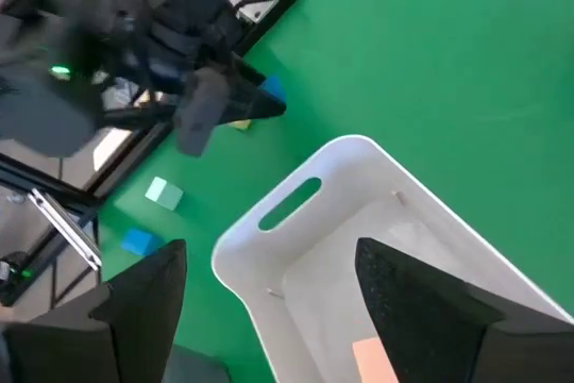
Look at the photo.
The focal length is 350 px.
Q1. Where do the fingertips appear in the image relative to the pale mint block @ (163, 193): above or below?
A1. The fingertips appear below the pale mint block @ (163, 193) in the image.

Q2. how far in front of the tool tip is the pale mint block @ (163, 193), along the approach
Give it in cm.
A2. About 29 centimetres, forward only.

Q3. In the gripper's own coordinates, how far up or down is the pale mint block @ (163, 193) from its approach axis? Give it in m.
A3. Shift 0.09 metres down.

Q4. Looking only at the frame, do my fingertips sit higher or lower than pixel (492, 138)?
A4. The fingertips are lower in the frame.

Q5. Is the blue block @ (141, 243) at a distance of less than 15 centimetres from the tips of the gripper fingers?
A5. nope

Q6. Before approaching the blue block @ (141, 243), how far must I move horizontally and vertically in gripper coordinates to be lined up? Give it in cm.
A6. The gripper should go 13 centimetres to the left and 15 centimetres down.

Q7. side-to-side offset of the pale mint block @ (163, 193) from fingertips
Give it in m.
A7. 0.10 metres to the left or so.

